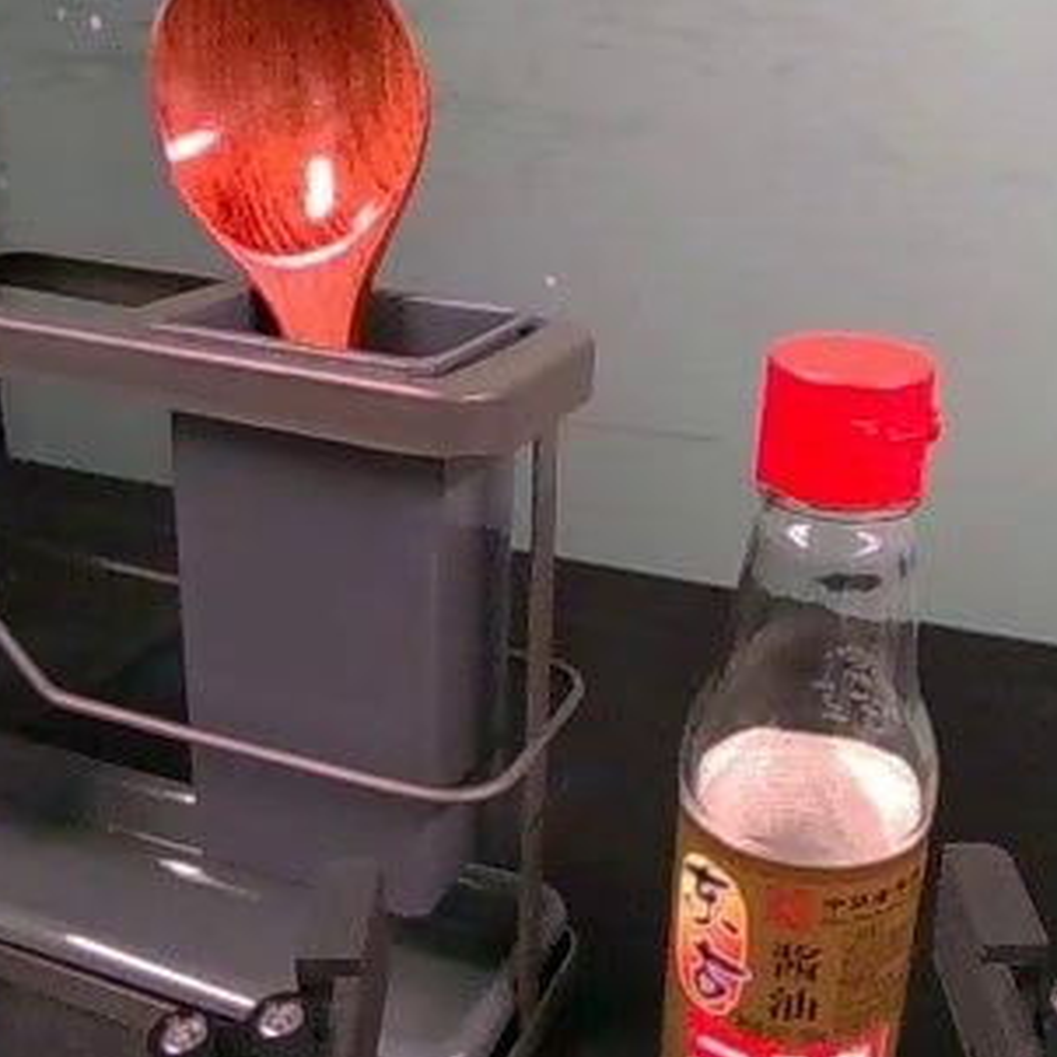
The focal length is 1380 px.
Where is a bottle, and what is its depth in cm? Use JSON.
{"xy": [806, 754], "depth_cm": 24.2}
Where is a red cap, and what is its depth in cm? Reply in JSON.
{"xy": [855, 404], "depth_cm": 22.1}
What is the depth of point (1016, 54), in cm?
73.7
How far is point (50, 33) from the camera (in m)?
0.92
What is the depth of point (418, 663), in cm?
26.6
